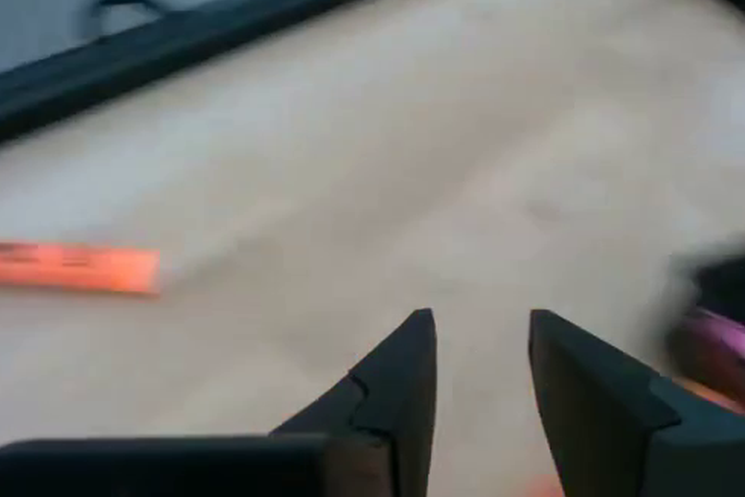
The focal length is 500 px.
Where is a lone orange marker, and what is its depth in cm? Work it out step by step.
Location: (46, 266)
Opposite edges: (48, 286), (51, 243)
Size in the image = sqrt((51 - 48)^2 + (286 - 243)^2) = 43 px
True size ≈ 2.0 cm
Depth = focal length * true size / size in the image = 500 * 2.0 / 43 = 23.3 cm
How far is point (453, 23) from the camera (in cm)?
35.8
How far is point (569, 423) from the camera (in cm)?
8.3
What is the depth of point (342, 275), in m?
0.24
